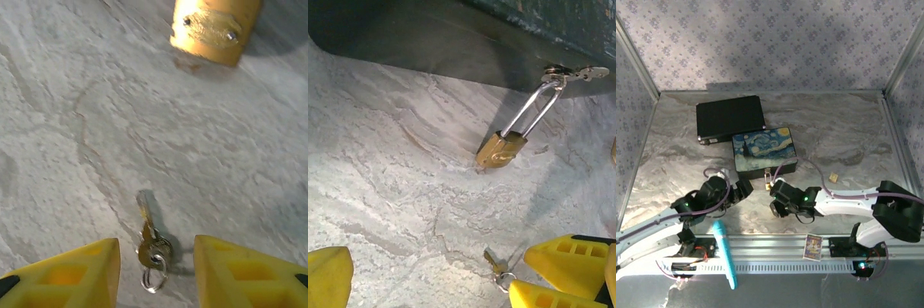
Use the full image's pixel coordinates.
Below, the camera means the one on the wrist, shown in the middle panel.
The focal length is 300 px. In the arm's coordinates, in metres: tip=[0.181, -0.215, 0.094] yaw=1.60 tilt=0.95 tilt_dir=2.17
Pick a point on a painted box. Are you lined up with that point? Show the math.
Painted box: pixel (560, 13)
Where the gripper would land if lowered vertically: (350, 220)
Offset right in the image ~ 0.043 m
Offset up in the image ~ 0.088 m
Image right, in the arm's axes = (cos(yaw), sin(yaw)) = (cos(1.60), sin(1.60)) = (-0.029, 1.000)
Image up, in the arm's axes = (-sin(yaw), cos(yaw)) = (-1.000, -0.029)
Move = offset right * image right + offset up * image up = 0.043 * (-0.029, 1.000) + 0.088 * (-1.000, -0.029) = (-0.089, 0.040) m
Target = tip + move = (0.181, -0.215) + (-0.089, 0.040) = (0.092, -0.175) m
Distance to move = sqrt((-0.089)**2 + 0.040**2) = 0.098 m
Lined up (within 0.02 m)? 0.098 >= 0.02, so no
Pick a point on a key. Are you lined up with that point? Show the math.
Key: pixel (495, 262)
Where the gripper would land if lowered vertically: (350, 220)
Offset right in the image ~ 0.109 m
Offset up in the image ~ -0.051 m
Image right, in the arm's axes = (cos(yaw), sin(yaw)) = (cos(1.60), sin(1.60)) = (-0.029, 1.000)
Image up, in the arm's axes = (-sin(yaw), cos(yaw)) = (-1.000, -0.029)
Move = offset right * image right + offset up * image up = 0.109 * (-0.029, 1.000) + (-0.051) * (-1.000, -0.029) = (0.048, 0.110) m
Target = tip + move = (0.181, -0.215) + (0.048, 0.110) = (0.229, -0.105) m
Distance to move = sqrt(0.048**2 + 0.110**2) = 0.120 m
Lined up (within 0.02 m)? 0.120 >= 0.02, so no
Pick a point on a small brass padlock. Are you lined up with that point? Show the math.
Small brass padlock: pixel (501, 148)
Where the gripper would land if lowered vertically: (350, 220)
Offset right in the image ~ 0.091 m
Offset up in the image ~ 0.034 m
Image right, in the arm's axes = (cos(yaw), sin(yaw)) = (cos(1.60), sin(1.60)) = (-0.029, 1.000)
Image up, in the arm's axes = (-sin(yaw), cos(yaw)) = (-1.000, -0.029)
Move = offset right * image right + offset up * image up = 0.091 * (-0.029, 1.000) + 0.034 * (-1.000, -0.029) = (-0.037, 0.090) m
Target = tip + move = (0.181, -0.215) + (-0.037, 0.090) = (0.144, -0.125) m
Distance to move = sqrt((-0.037)**2 + 0.090**2) = 0.097 m
Lined up (within 0.02 m)? 0.097 >= 0.02, so no
